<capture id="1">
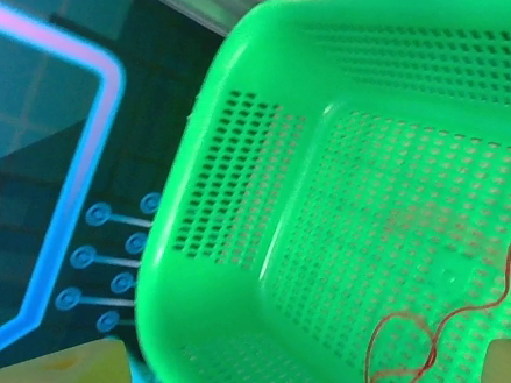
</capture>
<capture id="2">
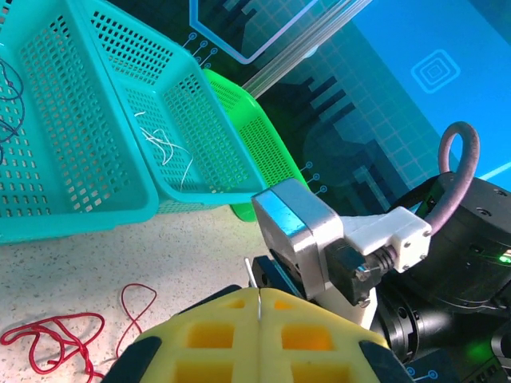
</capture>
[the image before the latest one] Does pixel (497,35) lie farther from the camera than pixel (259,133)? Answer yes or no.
No
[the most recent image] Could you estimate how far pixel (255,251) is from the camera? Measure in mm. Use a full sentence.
The picture puts pixel (255,251) at a depth of 620 millimetres.
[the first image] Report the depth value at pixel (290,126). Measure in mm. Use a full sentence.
The distance from the camera to pixel (290,126) is 365 millimetres.
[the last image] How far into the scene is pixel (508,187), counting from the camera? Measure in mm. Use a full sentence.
From where the picture was taken, pixel (508,187) is about 602 millimetres away.
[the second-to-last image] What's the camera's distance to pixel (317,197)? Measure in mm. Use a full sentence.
Pixel (317,197) sits 360 millimetres from the camera.
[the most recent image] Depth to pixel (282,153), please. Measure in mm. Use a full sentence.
The camera sees pixel (282,153) at a depth of 816 millimetres.
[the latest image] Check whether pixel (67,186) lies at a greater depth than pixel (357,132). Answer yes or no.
No
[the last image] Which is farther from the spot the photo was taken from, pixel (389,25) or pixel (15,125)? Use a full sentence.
Of pixel (389,25) and pixel (15,125), the one farther from the camera is pixel (389,25).
